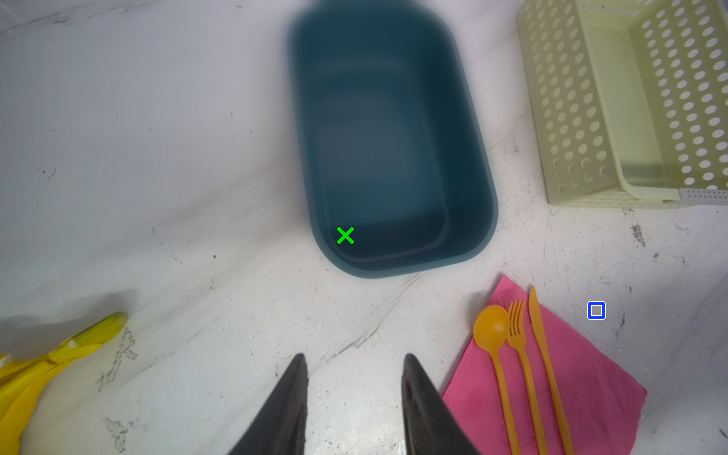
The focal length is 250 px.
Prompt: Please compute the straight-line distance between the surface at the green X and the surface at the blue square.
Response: 301 mm

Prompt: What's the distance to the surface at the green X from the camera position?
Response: 262 mm

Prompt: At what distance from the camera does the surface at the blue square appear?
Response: 294 mm

